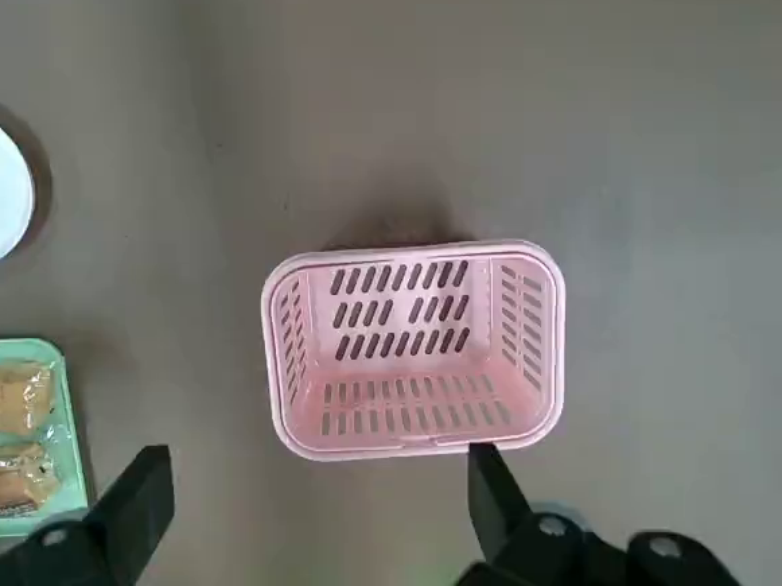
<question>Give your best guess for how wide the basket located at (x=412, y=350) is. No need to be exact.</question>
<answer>About 27 cm.</answer>
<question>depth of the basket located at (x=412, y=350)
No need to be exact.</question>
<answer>About 63 cm.</answer>
